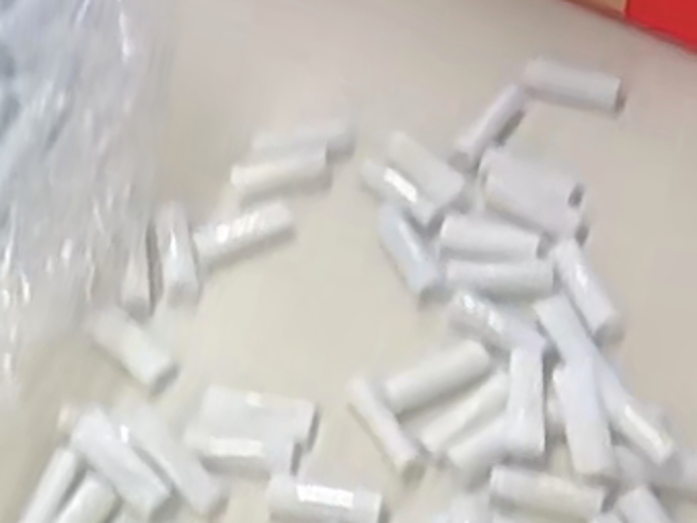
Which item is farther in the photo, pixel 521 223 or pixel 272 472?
pixel 521 223

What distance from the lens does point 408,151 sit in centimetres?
32.6

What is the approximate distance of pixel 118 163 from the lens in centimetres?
31.3

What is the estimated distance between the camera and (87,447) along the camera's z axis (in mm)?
284

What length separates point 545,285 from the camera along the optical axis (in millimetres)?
305

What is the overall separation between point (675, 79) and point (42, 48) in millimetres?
169

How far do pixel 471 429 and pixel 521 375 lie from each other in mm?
17

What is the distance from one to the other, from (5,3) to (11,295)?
0.091 metres

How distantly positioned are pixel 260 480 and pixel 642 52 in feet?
0.533

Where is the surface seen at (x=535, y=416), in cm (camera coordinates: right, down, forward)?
(4.2, 3.5, 27.5)

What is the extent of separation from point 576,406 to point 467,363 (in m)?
0.029

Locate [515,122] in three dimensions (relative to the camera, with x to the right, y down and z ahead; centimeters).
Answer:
(4.5, -3.7, 33.7)

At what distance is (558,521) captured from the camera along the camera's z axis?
27.2 centimetres

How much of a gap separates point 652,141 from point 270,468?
14.0 cm

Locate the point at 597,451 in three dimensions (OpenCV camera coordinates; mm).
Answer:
(55, 42, 273)

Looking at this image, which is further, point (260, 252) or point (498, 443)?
point (260, 252)

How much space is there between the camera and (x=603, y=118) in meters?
0.339

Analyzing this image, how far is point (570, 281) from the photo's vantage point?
0.304 metres

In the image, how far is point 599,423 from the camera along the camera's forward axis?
0.905 ft

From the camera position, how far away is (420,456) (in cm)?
27.9
